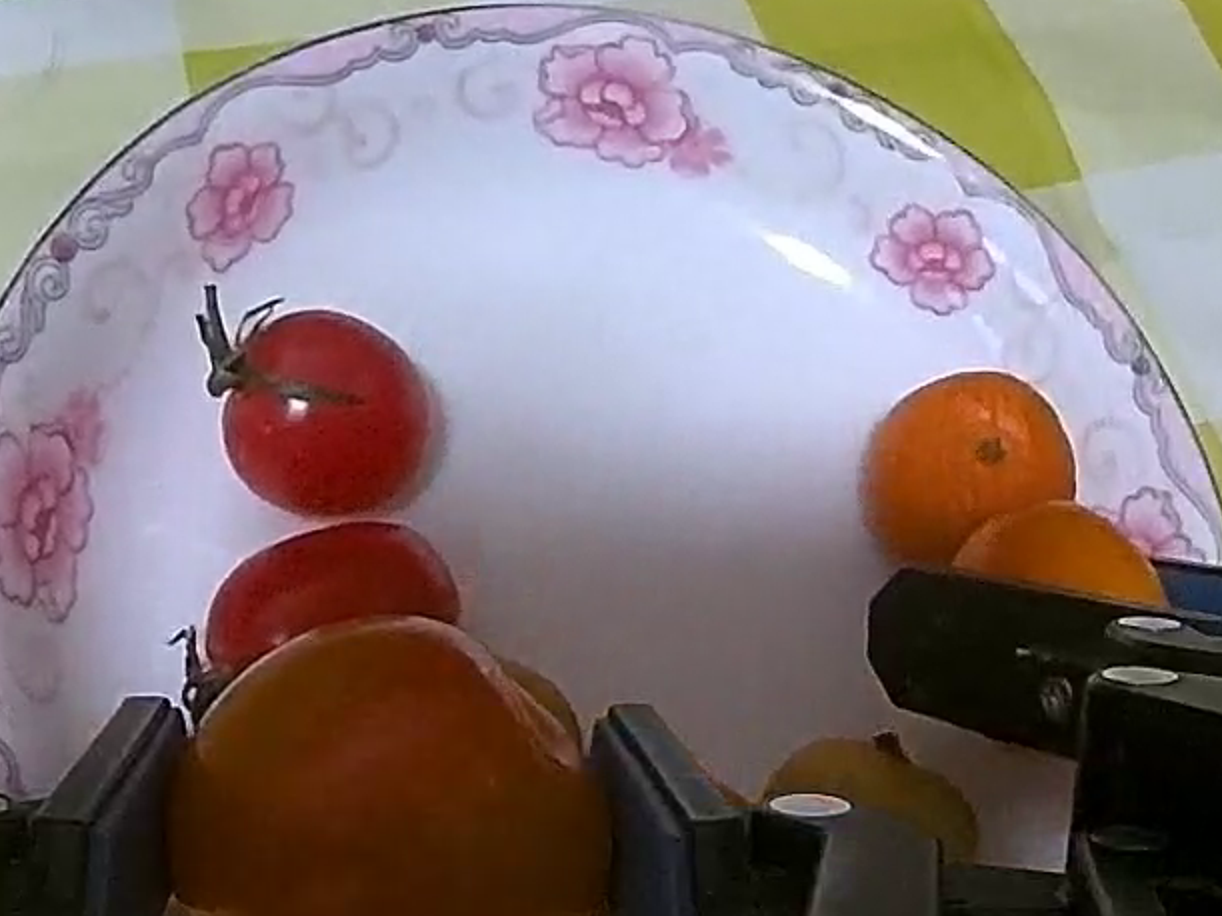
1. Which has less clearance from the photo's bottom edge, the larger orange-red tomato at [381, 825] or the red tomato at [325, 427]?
the larger orange-red tomato
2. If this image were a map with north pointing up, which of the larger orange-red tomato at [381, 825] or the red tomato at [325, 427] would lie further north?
the red tomato
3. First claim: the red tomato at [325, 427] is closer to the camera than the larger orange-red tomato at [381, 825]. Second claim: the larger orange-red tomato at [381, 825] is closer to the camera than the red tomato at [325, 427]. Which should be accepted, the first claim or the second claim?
the second claim
